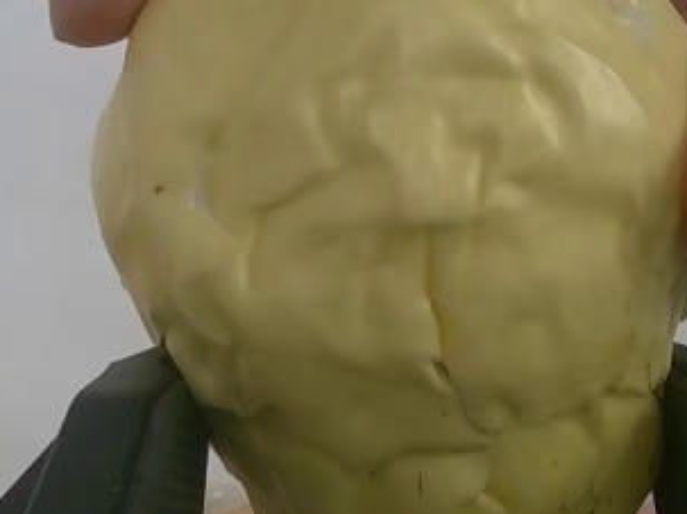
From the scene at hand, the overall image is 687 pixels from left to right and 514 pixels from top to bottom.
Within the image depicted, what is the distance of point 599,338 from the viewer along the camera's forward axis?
77 mm

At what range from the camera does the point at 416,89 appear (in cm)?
7.2

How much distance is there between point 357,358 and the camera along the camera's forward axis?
7.4 centimetres

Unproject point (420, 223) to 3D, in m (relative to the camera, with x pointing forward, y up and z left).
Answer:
(0.071, 0.003, -0.006)

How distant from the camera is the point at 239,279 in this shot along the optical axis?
0.076 meters

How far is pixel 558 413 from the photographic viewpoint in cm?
7.8

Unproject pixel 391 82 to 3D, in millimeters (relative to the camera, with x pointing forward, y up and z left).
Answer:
(72, 14, -4)

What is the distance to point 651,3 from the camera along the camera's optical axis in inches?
3.24

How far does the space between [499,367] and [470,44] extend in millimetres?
26

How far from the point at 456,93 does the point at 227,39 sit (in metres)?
0.021

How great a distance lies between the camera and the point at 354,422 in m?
0.077

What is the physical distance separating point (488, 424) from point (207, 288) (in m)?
0.027

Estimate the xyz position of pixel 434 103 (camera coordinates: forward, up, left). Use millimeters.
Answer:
(72, 12, -7)

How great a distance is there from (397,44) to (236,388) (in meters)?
0.033

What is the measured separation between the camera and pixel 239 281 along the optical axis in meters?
0.076

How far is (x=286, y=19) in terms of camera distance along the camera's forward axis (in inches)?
2.99

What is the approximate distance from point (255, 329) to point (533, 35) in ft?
0.110

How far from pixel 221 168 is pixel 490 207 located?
0.023 m
